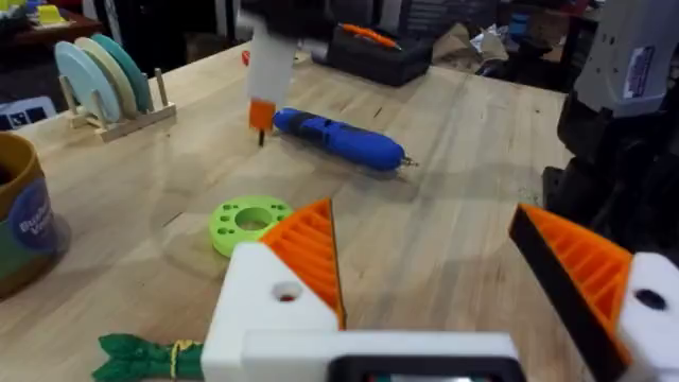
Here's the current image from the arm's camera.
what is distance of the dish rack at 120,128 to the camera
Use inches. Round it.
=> 22 inches
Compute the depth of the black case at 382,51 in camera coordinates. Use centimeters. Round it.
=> 79 centimeters
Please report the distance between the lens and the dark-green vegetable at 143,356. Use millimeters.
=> 274 millimeters
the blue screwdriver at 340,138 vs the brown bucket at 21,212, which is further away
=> The blue screwdriver
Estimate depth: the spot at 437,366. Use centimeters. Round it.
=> 11 centimeters
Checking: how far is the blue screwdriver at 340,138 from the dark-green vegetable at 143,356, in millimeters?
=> 350 millimeters
